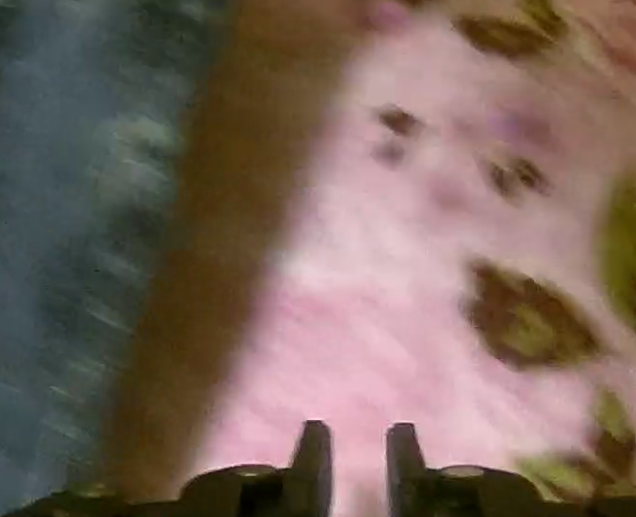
Q: How much is the distance from the spot at pixel (443, 113) to the spot at pixel (276, 230)? (in cm) Return JSON.
A: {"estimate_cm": 8.9}
Q: What's the distance from my viewpoint to the spot at pixel (460, 117)? (in cm) Return JSON.
A: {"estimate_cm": 30.0}
Q: If I drew a straight line from the spot at pixel (617, 439) to the spot at pixel (460, 117), how long would it be? (in cm) Return JSON.
A: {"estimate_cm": 14.5}
